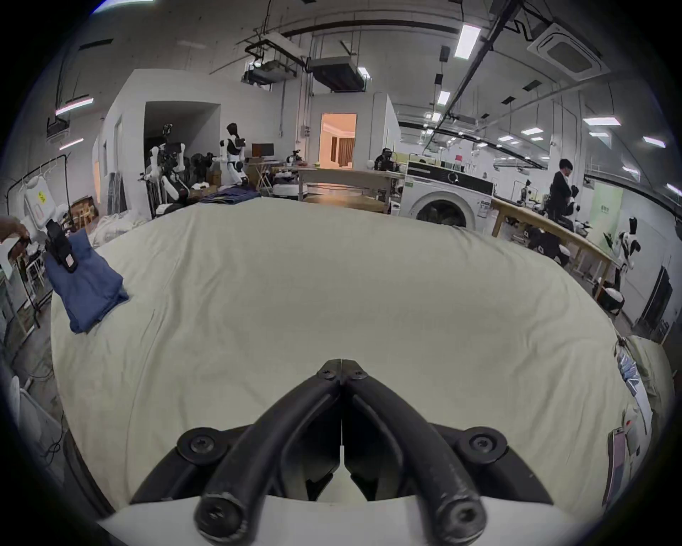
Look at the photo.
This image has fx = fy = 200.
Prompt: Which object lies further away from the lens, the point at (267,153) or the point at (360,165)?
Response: the point at (360,165)

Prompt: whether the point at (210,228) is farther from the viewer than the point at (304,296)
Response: yes

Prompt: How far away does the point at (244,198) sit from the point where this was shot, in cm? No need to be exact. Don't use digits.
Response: ninety-one centimetres

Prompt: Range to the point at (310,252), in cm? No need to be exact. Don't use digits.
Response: forty-five centimetres

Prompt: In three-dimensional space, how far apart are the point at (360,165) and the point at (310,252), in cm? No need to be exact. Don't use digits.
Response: six hundred two centimetres

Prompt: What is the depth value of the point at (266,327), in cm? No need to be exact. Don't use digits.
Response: twenty-five centimetres

